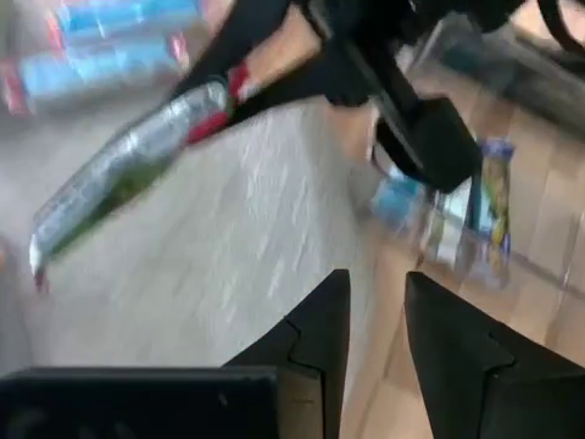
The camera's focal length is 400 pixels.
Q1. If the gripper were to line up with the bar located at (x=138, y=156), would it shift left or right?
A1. left

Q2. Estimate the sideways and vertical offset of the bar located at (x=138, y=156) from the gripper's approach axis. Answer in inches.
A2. 4.1 inches left / 0.9 inches up

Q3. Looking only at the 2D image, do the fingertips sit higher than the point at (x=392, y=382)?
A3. yes

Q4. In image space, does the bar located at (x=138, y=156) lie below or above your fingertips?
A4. above

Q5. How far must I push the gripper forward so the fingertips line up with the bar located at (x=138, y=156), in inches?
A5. about 3.0 inches

